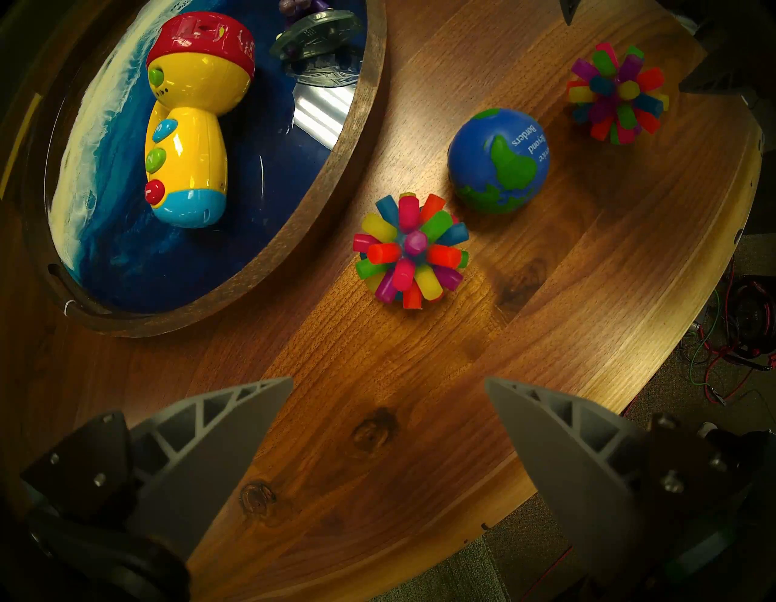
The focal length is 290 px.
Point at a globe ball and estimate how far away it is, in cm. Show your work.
Position in the image: (499, 160)
Edges: (498, 108), (498, 213)
Size in the image = 213 - 108 = 105 px
Physical size: about 6.1 cm
Depth = focal length * physical size / size in the image = 290 * 6.1 / 105 = 16.8 cm
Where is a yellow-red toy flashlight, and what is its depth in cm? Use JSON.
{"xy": [188, 134], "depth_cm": 16.8}
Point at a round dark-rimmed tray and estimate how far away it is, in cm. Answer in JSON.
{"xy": [336, 177], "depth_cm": 18.1}
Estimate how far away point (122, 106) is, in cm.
21.9
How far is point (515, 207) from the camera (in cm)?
18.0
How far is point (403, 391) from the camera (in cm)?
23.8
